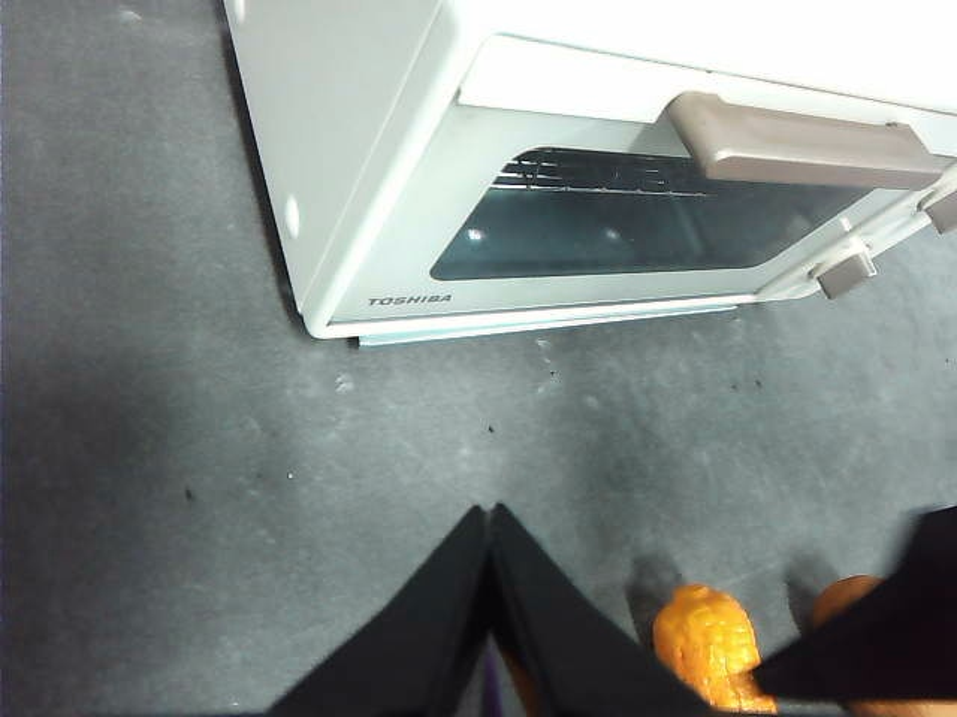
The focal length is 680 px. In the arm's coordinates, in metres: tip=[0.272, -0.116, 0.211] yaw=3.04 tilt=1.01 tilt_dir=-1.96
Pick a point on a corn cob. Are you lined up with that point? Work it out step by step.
Corn cob: pixel (703, 646)
Where the gripper would land if lowered vertically: (296, 682)
Offset right in the image ≈ 0.176 m
Offset up in the image ≈ 0.021 m
Image right, in the arm's axes = (cos(yaw), sin(yaw)) = (cos(3.04), sin(3.04)) = (-0.995, 0.101)
Image up, in the arm's axes = (-sin(yaw), cos(yaw)) = (-0.101, -0.995)
Move = offset right · image right + offset up · image up = 0.176 · (-0.995, 0.101) + 0.021 · (-0.101, -0.995) = (-0.177, -0.003) m
Target = tip + move = (0.272, -0.116) + (-0.177, -0.003) = (0.095, -0.119) m
Distance to move = √((-0.177)² + (-0.003)²) = 0.177 m
Lined up (within 0.02 m)? 0.177 ≥ 0.02, so no
